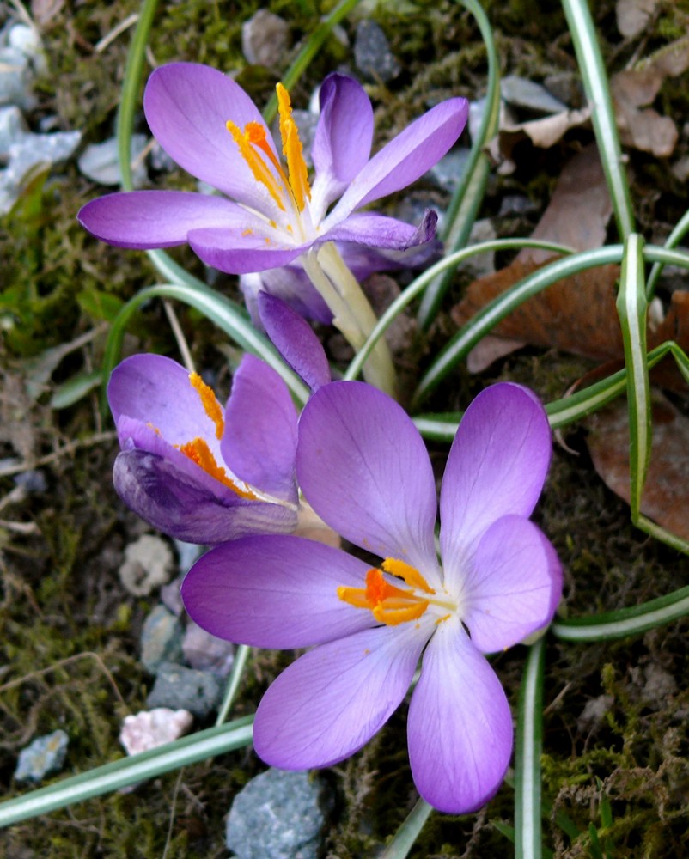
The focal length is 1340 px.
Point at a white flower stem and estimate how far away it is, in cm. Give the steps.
Position in the image: (350, 311)
Endpoints: (319, 249), (394, 395)
Apparent size = √((394 − 319)² + (395 − 249)²) = 164 px
Real size ≈ 3.1 cm
Distance from the camera = focal length × real size / apparent size = 1340 × 3.1 / 164 = 25.3 cm
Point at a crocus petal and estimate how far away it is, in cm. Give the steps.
Position in the image: (491, 470)
Endpoints: (447, 581), (526, 389)
Apparent size = √((526 − 447)² + (581 − 389)²) = 208 px
Real size ≈ 3.2 cm
Distance from the camera = focal length × real size / apparent size = 1340 × 3.2 / 208 = 20.6 cm
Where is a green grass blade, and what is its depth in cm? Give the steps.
Position in the image: (635, 364)
Endpoints: (632, 233), (637, 516)
Apparent size = √((637 − 632)² + (516 − 233)²) = 283 px
Real size ≈ 4.6 cm
Distance from the camera = focal length × real size / apparent size = 1340 × 4.6 / 283 = 21.8 cm
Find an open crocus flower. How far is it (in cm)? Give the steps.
Position in the image: (399, 592)
Endpoints: (344, 757), (488, 389)
Apparent size = √((488 − 344)² + (757 − 389)²) = 395 px
Real size ≈ 6.2 cm
Distance from the camera = focal length × real size / apparent size = 1340 × 6.2 / 395 = 21.0 cm
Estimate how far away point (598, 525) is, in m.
0.261
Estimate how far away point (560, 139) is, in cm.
28.9
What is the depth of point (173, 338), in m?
0.315
